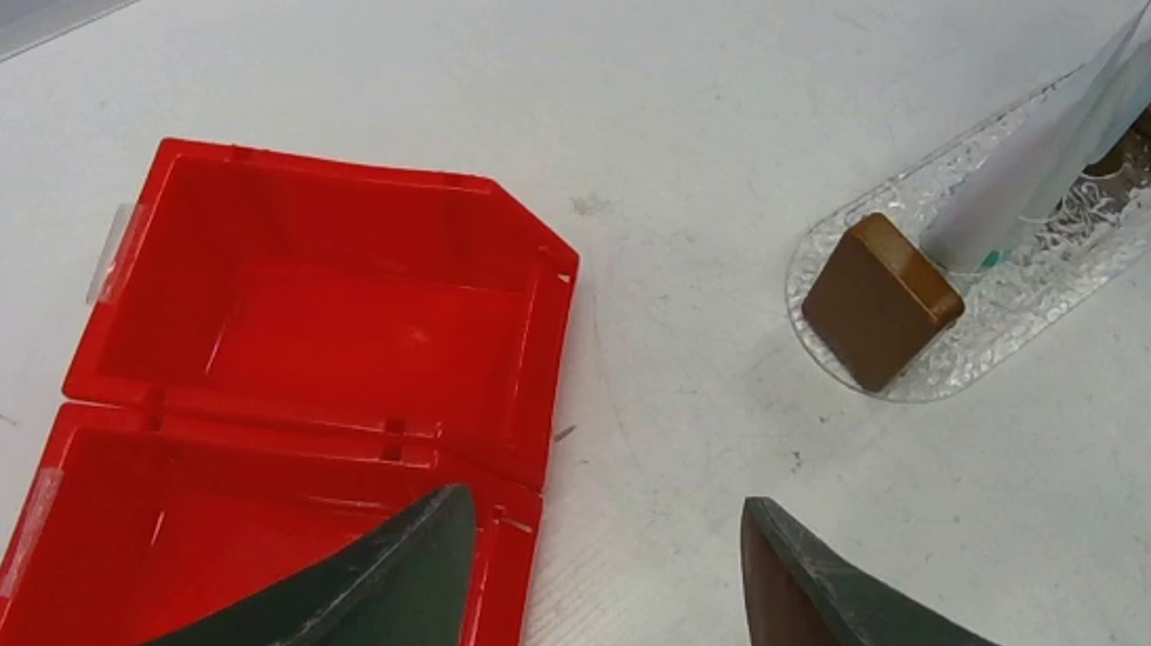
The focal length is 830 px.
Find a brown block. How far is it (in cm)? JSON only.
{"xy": [880, 299], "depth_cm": 36.1}
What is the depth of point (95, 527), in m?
0.310
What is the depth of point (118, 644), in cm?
33.5
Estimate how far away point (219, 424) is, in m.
0.304
